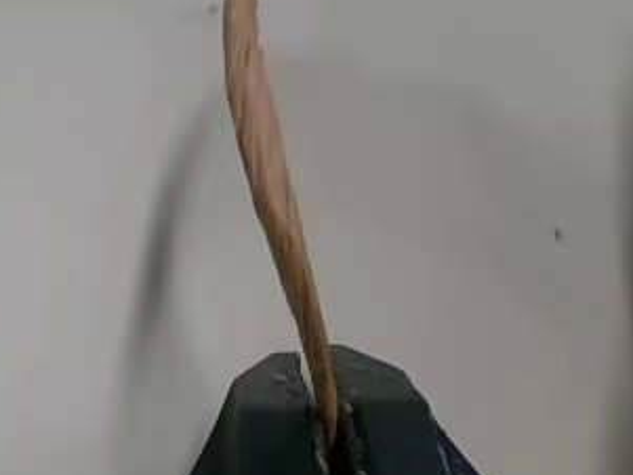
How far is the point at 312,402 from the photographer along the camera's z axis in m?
0.08

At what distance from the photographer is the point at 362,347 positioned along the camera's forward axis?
11.6cm

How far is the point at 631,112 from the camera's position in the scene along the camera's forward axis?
18.3cm

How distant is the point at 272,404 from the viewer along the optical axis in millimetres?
77

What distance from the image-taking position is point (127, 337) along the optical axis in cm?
10.4

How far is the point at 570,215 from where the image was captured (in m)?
0.15

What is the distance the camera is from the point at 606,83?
184 mm

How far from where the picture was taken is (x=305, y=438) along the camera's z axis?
73 mm

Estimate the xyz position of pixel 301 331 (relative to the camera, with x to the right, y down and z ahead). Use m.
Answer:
(-0.002, 0.009, 0.079)

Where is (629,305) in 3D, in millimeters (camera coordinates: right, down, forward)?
(54, 12, 148)

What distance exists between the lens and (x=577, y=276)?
0.479ft
